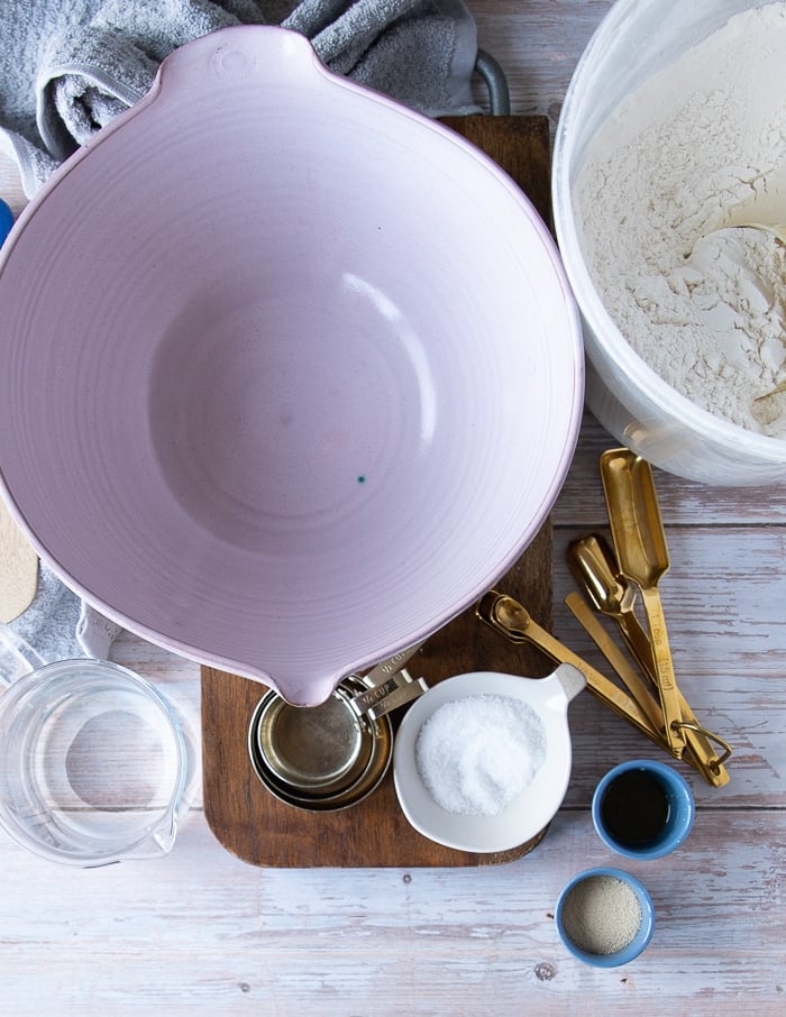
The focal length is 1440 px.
- How far is the coarse salt at column 480, row 753 located from the wooden cutting board at column 438, row 661?
- 4.8 centimeters
- camera to the blue ceramic bowl at column 631, row 944 distance pls
- 69.7 centimeters
- Compute the depth of the white ceramic bowl at column 521, row 806 in camera coordinates.
- 68.9 centimeters
- How far is the surface at column 317, row 413 from me, looking through this camera?
- 69.5 centimeters
